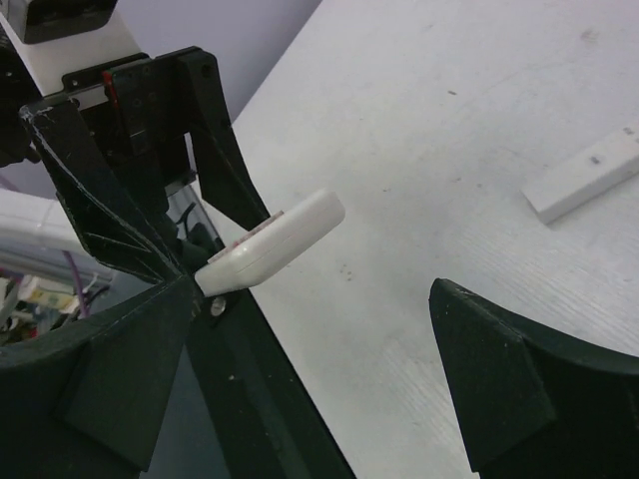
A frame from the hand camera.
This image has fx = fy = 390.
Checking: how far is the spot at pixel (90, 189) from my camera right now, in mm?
191mm

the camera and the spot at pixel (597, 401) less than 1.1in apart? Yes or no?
No

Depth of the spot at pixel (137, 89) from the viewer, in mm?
214mm

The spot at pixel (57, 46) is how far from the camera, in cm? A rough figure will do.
19cm

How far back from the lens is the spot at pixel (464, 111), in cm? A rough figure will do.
42cm

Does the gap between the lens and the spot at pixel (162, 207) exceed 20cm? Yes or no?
Yes

